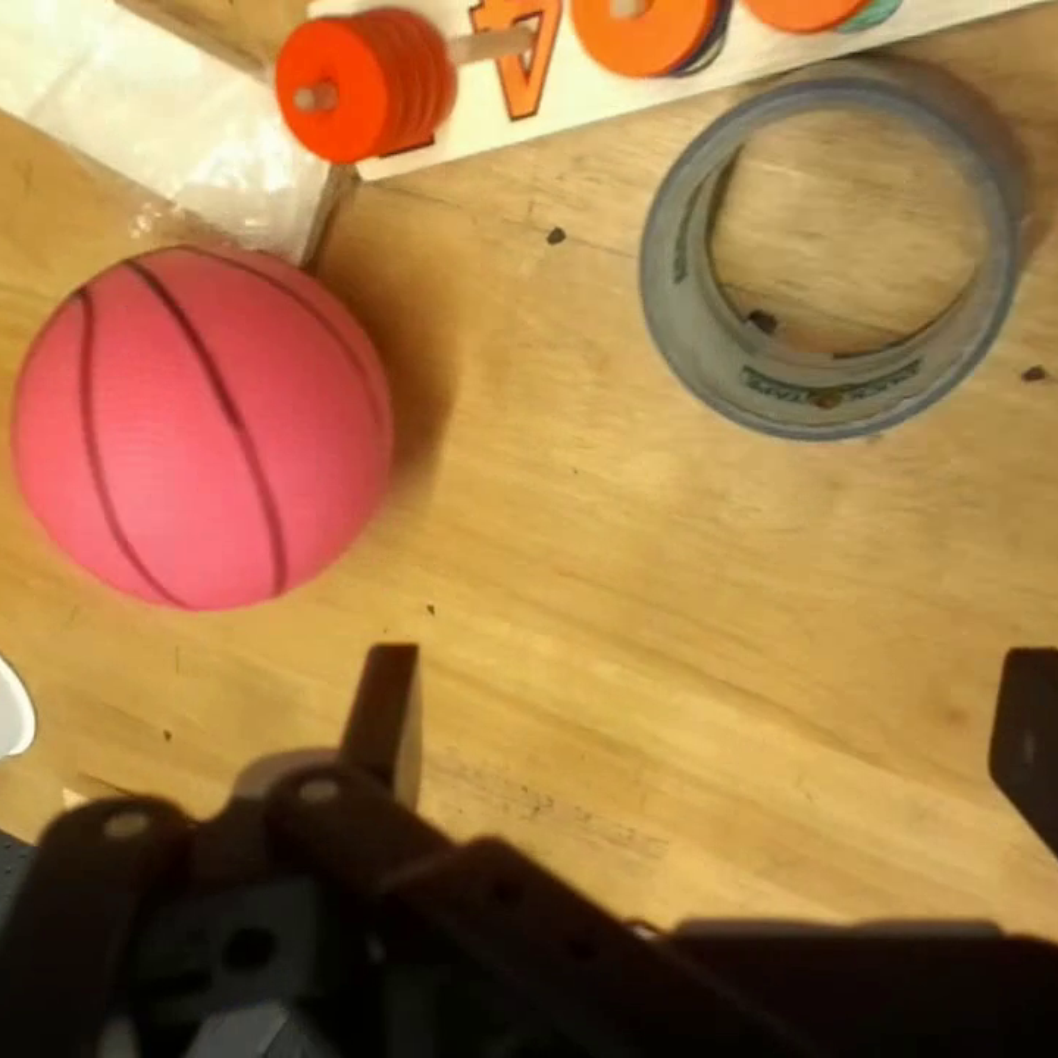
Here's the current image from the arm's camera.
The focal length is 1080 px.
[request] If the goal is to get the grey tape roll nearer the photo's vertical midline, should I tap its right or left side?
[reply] right
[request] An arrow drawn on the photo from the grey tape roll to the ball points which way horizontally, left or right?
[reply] left
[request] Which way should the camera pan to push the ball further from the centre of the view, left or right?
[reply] right
